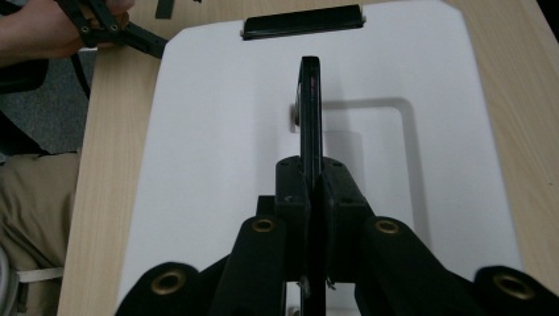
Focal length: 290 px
Estimate how far from the lens the thin black handle at <310, 112> is. [cm] Leave out the unit. 10.2
I'd like to know the distance between the thin black handle at <310, 112> and the point at <102, 257>. [cm] Leave out the unit. 29.1
depth check: the point at <16, 73> beyond the point at <338, 233>? (Y/N) Y
What depth would a depth sensor at the camera report for the point at <525, 166> (cm)? Leave out the unit. 31.3
closer to camera: the point at <62, 129> or the point at <44, 262>? point at <44, 262>
Give the depth of the point at <102, 257> relative to the camera. [cm] Leave out the unit. 28.9
Distance of the point at <25, 90> from camera < 20 cm? (Y/N) N
